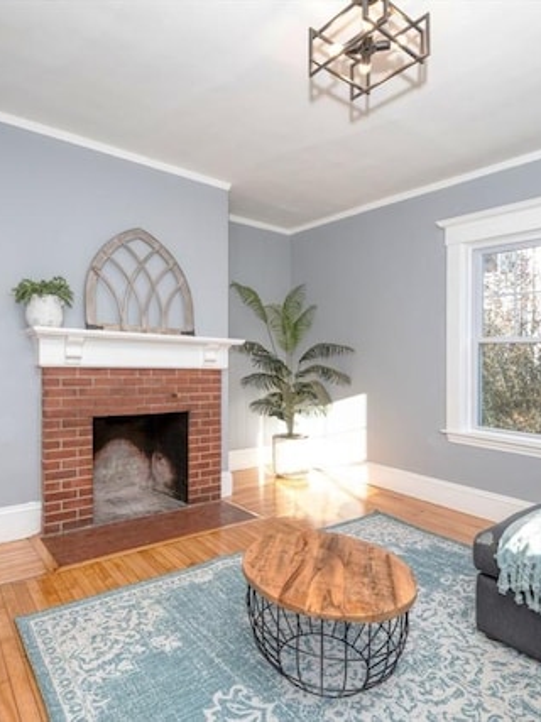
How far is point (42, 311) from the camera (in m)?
2.81
